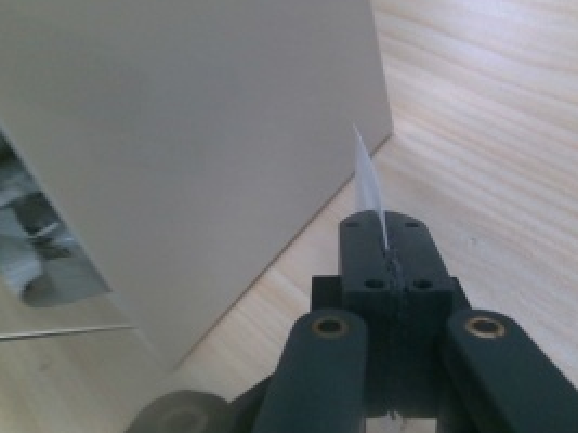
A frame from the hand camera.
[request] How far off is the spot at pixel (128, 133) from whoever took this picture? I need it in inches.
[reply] 4.4 inches
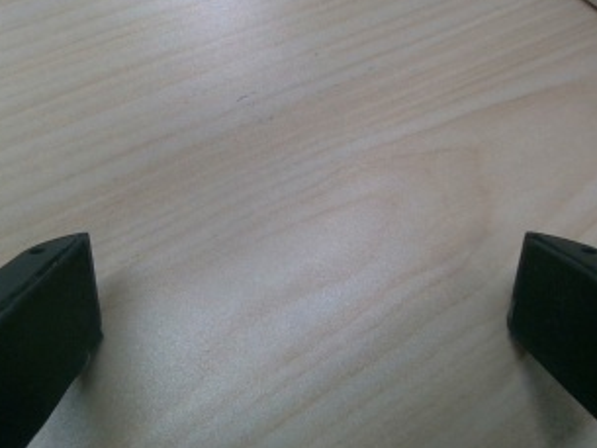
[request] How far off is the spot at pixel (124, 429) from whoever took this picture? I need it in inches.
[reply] 3.8 inches
